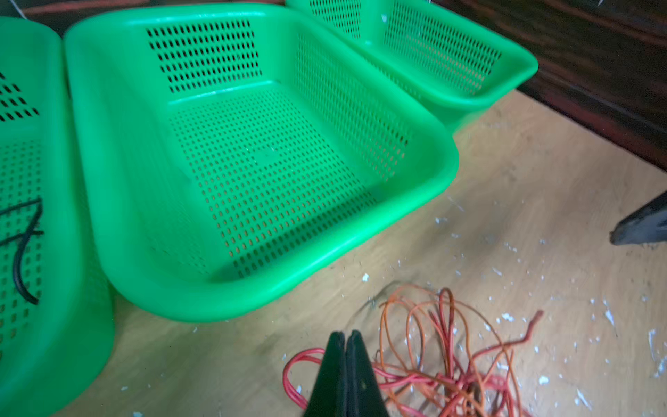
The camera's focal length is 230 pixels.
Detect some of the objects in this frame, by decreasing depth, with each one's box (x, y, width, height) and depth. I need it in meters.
- green plastic basket: [286, 0, 252, 131], 0.449 m
- green plastic basket: [65, 4, 393, 317], 0.294 m
- red wire bundle: [282, 285, 261, 132], 0.196 m

